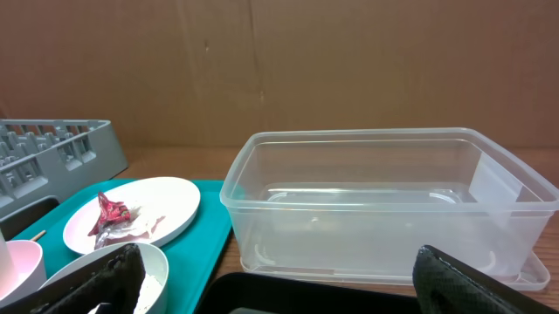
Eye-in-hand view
Estimate how far the bowl at [155, 262] sits to the left or right of the gripper tips.
Left 131 mm.
Do I correct left or right to get aligned with the white plate at [169, 194]?
Left.
Compute the depth of the bowl at [155, 262] in camera coordinates.
303 mm.
Is it an upward or downward move in the gripper's image to point at the bowl at [155, 262]?
Down.
